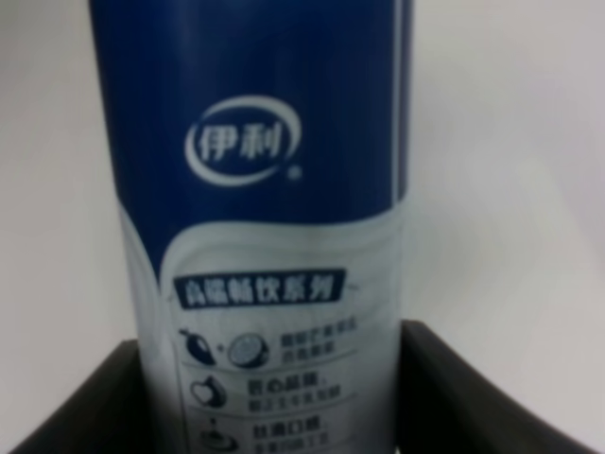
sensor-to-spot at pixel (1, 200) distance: 23 cm
